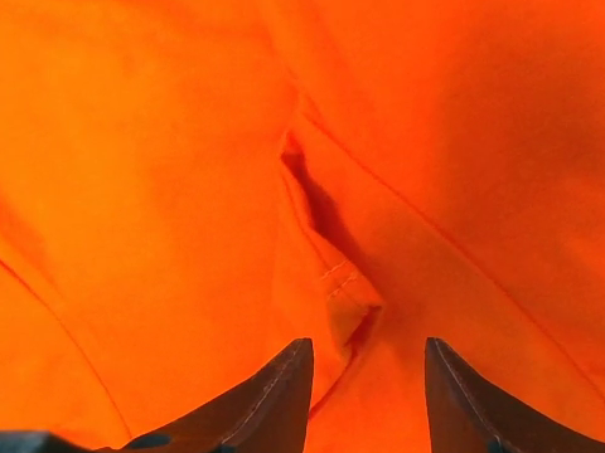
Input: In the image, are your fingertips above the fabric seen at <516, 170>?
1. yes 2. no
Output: 2
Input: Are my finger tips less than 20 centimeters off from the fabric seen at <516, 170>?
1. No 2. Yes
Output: 2
